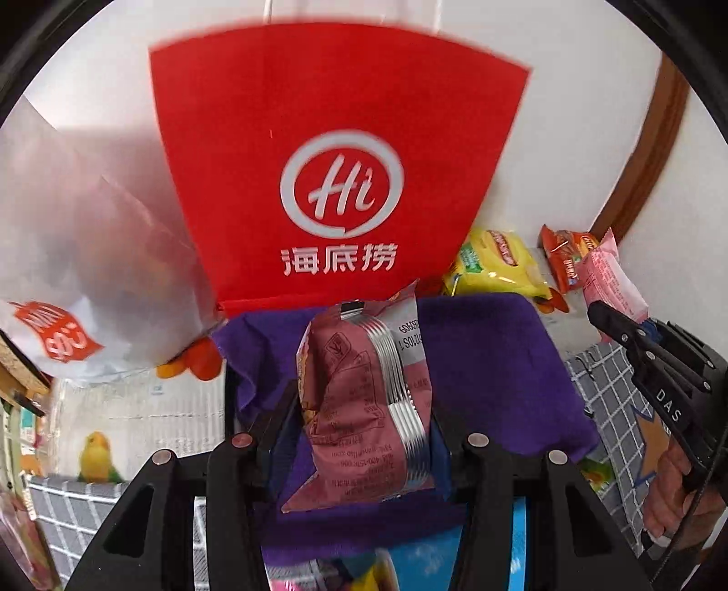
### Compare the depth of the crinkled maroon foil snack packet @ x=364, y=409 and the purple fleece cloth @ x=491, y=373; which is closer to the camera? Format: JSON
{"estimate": "crinkled maroon foil snack packet"}

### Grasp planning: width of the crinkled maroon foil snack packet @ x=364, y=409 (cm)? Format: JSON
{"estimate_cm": 4.5}

